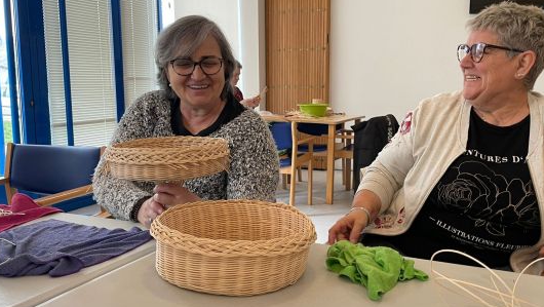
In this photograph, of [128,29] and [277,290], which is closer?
[277,290]

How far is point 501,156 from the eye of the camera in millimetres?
1392

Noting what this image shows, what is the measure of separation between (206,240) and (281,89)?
17.4 ft

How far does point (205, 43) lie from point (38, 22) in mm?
2937

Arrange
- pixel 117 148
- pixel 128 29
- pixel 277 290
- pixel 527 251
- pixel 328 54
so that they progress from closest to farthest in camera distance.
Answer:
pixel 277 290
pixel 117 148
pixel 527 251
pixel 128 29
pixel 328 54

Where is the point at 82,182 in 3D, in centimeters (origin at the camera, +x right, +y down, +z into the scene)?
(-77, 12, 208)

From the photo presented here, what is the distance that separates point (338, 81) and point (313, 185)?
1.41 meters

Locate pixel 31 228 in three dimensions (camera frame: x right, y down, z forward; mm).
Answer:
(-585, 183, 1248)

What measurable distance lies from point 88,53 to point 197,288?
400 centimetres

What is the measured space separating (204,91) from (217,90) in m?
0.05

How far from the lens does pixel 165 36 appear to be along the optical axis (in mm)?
1582

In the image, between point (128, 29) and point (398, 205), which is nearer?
point (398, 205)

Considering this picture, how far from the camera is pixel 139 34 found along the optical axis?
16.4 feet

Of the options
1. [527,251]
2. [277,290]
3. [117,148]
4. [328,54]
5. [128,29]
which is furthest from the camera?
[328,54]

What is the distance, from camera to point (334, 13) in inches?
226

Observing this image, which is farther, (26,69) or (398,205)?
(26,69)

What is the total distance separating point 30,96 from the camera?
155 inches

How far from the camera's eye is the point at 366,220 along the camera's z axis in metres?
1.44

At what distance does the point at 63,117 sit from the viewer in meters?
4.24

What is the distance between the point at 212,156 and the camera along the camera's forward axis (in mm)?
1061

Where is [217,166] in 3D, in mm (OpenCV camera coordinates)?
(-117, 29, 1087)

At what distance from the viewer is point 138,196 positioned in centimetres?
140

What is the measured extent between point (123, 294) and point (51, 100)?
12.0ft
